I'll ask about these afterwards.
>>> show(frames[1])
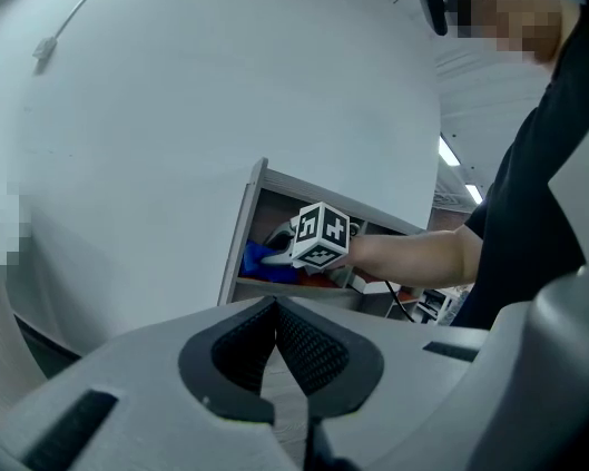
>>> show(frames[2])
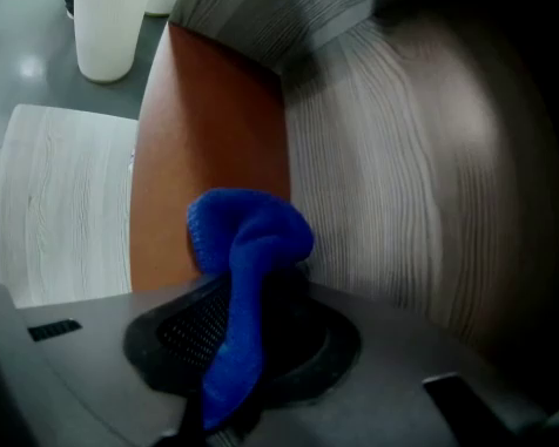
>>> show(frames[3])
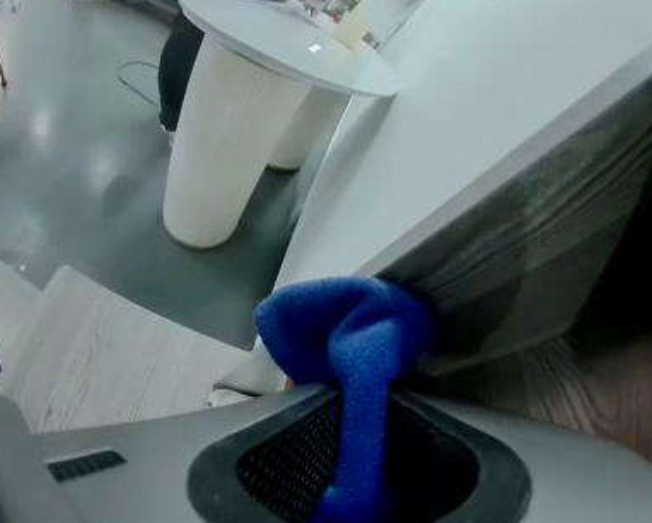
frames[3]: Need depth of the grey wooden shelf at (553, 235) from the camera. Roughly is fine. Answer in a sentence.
I'd say 3 inches.
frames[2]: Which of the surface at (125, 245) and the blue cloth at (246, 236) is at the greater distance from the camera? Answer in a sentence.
The surface at (125, 245) is further.
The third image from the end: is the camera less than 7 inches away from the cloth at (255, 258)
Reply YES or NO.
NO
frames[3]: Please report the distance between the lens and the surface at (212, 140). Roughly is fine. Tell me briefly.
24 inches from the camera.
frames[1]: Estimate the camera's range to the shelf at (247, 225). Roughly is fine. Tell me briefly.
Depth: 13 inches.
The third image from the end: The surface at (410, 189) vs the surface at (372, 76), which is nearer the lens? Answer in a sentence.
The surface at (372, 76) is the nearer one.
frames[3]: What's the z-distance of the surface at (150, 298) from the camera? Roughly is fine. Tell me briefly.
Approximately 32 inches.
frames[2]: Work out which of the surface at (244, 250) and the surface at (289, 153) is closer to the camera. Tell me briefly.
the surface at (244, 250)
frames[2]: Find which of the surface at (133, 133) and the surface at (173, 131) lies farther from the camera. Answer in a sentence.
The surface at (133, 133) is more distant.
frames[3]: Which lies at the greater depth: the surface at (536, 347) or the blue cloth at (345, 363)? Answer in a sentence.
That's the surface at (536, 347).
